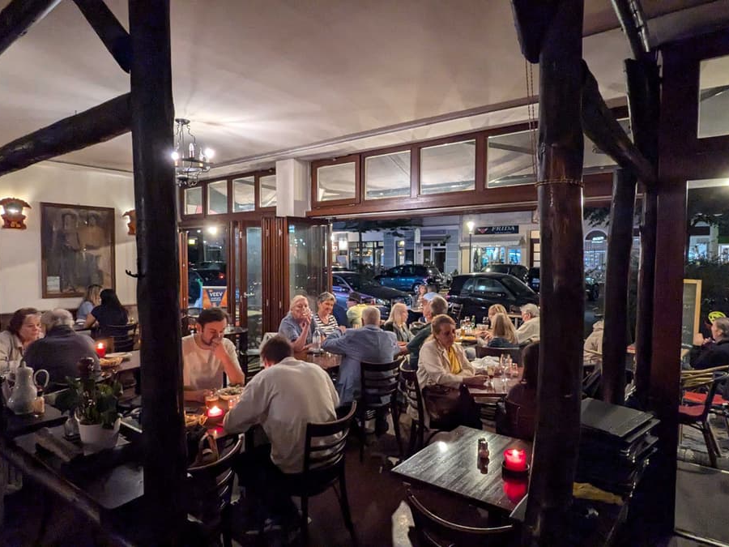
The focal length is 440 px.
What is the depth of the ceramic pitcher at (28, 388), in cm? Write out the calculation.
Edges: (27, 366), (19, 415)
Physical size ≈ 25.9 cm
Size in pixels = √((27 − 19)² + (415 − 366)²) = 50 px
Depth = focal length × physical size / size in pixels = 440 × 25.9 / 50 = 227.9 cm
